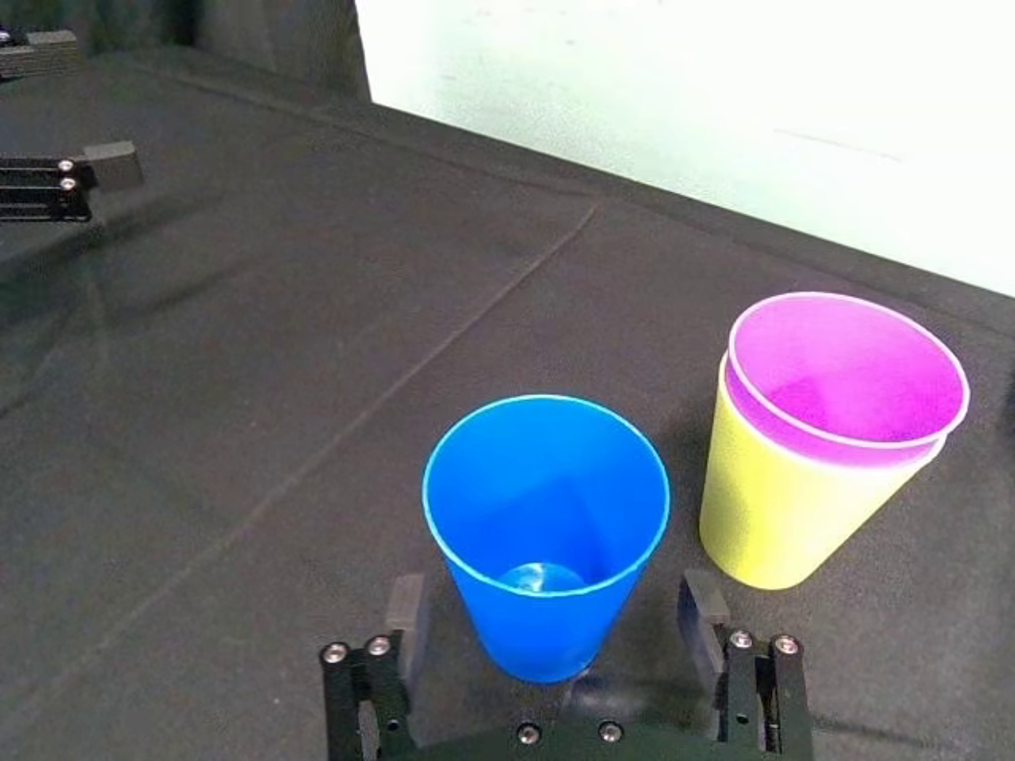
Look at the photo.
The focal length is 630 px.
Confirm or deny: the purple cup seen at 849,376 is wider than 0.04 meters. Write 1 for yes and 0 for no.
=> 1
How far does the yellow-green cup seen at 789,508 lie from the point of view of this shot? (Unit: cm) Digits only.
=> 18.4
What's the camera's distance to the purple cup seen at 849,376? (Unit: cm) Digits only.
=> 20.8
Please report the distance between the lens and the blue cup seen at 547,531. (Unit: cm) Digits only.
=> 22.3
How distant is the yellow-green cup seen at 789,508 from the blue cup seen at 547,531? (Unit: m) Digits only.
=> 0.081
